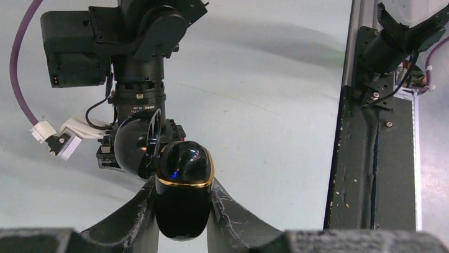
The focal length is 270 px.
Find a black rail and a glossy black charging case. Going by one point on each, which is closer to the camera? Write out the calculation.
Black rail: pixel (367, 155), depth: about 42.2 cm
Glossy black charging case: pixel (184, 193), depth: about 9.6 cm
Comparison: 9.6 < 42.2
Closer: glossy black charging case
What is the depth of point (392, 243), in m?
0.033
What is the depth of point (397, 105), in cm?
46.7
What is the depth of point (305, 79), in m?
0.489
